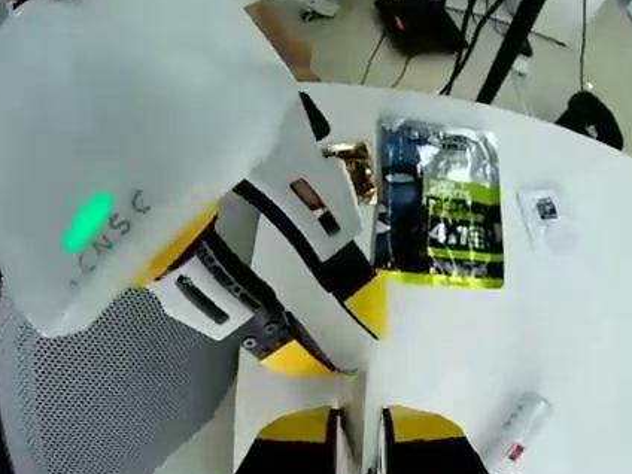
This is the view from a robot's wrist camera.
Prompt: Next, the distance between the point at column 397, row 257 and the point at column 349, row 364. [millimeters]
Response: 97

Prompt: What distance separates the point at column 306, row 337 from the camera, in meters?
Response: 0.152

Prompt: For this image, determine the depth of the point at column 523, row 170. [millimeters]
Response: 263

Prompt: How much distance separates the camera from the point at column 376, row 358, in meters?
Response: 0.237

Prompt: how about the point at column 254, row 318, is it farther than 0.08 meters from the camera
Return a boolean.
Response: True

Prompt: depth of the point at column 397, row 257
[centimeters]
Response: 25.4

